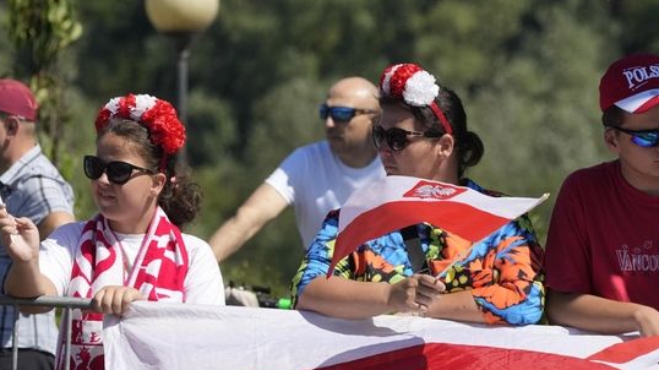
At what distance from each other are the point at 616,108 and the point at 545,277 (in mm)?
628

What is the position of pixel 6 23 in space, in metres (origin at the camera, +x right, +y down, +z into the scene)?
(-2.28, -1.14, 23.49)

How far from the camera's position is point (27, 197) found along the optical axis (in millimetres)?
14151

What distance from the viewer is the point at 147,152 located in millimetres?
11483

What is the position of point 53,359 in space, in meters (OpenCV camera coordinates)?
(-1.17, 0.74, 14.07)

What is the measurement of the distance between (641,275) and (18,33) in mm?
12202

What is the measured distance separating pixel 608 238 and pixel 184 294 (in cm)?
153

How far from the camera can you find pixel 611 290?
36.5 ft

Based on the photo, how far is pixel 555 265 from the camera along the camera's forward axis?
1111 centimetres

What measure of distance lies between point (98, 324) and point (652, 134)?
203 centimetres

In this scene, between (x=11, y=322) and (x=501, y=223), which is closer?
(x=501, y=223)

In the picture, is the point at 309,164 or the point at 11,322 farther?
the point at 309,164

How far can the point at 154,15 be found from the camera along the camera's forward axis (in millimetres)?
29790

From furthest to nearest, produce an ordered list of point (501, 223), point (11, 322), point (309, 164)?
point (309, 164)
point (11, 322)
point (501, 223)

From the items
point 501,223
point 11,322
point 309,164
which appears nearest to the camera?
point 501,223

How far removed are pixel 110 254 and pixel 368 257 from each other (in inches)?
40.9

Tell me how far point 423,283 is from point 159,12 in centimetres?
1976

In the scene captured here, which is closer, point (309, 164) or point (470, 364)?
point (470, 364)

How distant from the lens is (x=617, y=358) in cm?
1065

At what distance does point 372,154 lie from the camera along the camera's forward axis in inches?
646

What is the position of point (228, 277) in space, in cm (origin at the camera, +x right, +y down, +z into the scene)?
(-64, 59, 2110)

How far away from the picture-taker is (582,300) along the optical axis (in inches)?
435

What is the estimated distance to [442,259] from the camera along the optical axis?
10.9 meters
